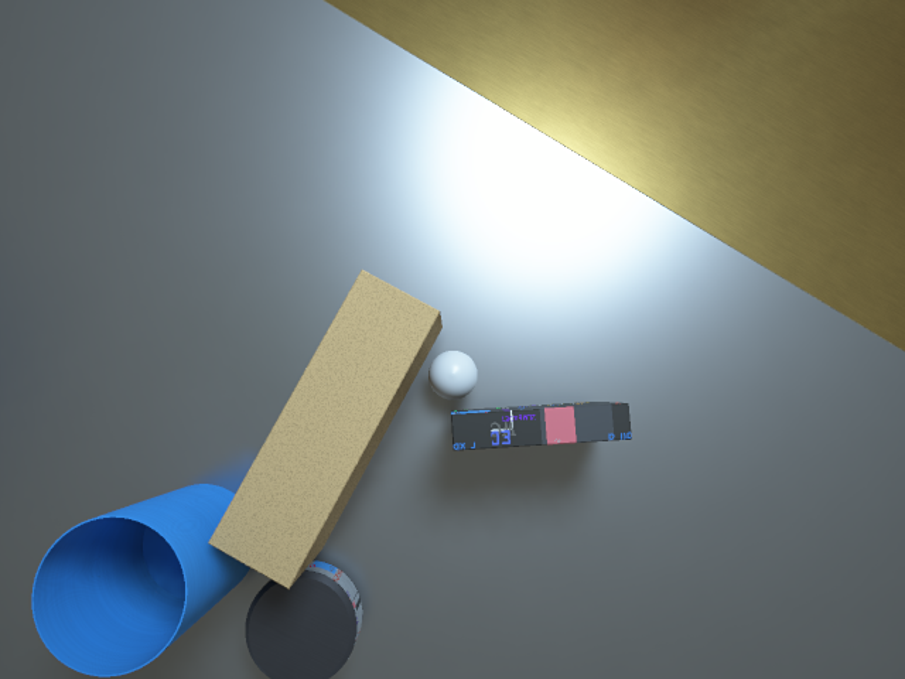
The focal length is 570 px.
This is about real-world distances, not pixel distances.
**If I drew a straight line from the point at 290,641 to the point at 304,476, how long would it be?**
14.7 cm.

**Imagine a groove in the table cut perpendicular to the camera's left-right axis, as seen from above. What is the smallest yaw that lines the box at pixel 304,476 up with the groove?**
29°.

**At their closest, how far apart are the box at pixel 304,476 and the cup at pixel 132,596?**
0.5 cm.

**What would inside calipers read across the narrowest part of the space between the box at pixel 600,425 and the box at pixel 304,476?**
4.0 cm.

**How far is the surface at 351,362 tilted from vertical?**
90°.

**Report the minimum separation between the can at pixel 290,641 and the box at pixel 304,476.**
0.9 cm.

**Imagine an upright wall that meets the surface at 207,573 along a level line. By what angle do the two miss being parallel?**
0°.

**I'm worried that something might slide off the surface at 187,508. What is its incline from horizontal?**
90°.

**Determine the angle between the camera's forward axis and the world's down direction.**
5°.

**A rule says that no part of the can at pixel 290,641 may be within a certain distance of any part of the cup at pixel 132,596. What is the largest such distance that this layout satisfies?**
1.9 cm.

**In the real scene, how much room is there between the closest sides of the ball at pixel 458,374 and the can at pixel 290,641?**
16.2 cm.

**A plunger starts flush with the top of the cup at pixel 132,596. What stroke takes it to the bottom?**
12.1 cm.

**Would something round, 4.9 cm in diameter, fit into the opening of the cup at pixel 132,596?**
Yes.

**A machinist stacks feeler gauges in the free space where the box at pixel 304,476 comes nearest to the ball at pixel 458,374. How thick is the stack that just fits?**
0.7 cm.

